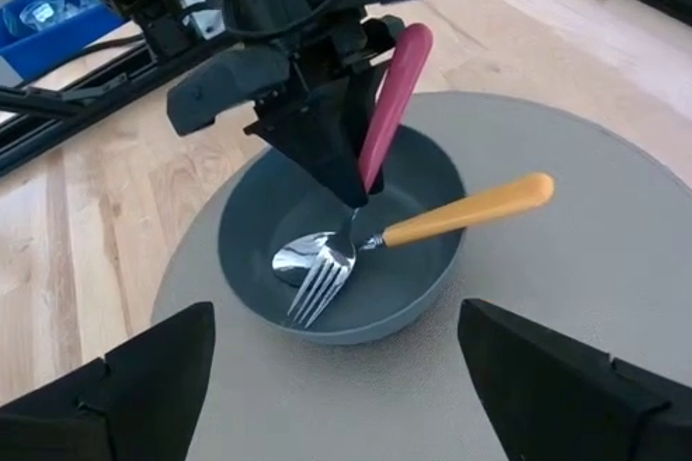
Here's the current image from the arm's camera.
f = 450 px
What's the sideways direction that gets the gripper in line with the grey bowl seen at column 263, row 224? left
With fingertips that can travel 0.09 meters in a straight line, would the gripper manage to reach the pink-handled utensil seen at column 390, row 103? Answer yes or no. no
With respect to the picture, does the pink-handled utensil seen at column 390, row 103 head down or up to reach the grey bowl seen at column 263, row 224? down
